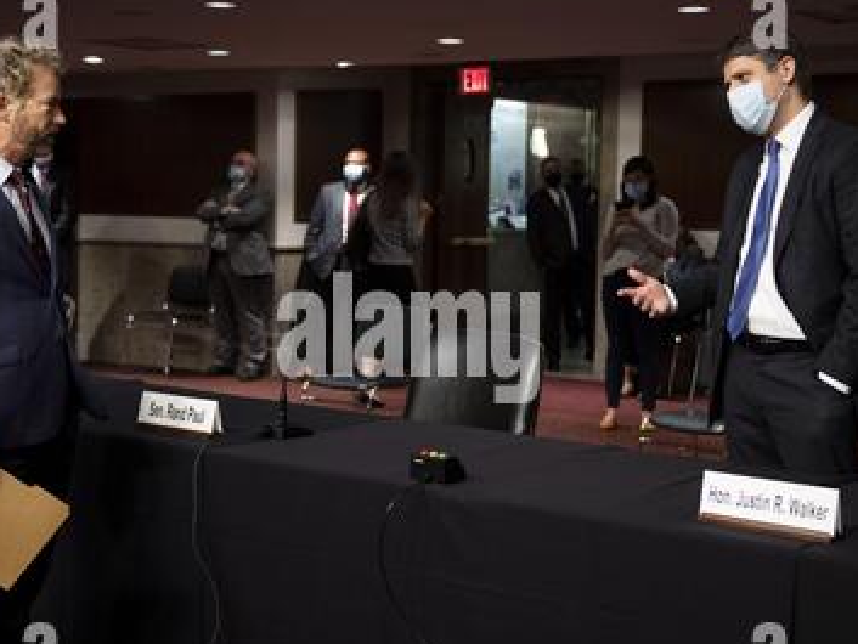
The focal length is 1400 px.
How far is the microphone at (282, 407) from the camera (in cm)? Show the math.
Opposite edges: (282, 375), (282, 440)
True span parallel to the image plane ≈ 14.3 cm
Apparent span = 440 - 375 = 65 px
Depth = focal length * true span / apparent span = 1400 * 14.3 / 65 = 308.0 cm
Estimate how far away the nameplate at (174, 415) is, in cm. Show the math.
Opposite edges: (138, 405), (222, 419)
True span parallel to the image plane ≈ 18.7 cm
Apparent span = sqrt((222 - 138)^2 + (419 - 405)^2) = 85 px
Depth = focal length * true span / apparent span = 1400 * 18.7 / 85 = 308.0 cm
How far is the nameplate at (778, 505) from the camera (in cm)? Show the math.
Opposite edges: (699, 495), (841, 516)
True span parallel to the image plane ≈ 23.0 cm
Apparent span = sqrt((841 - 699)^2 + (516 - 495)^2) = 144 px
Depth = focal length * true span / apparent span = 1400 * 23.0 / 144 = 223.6 cm
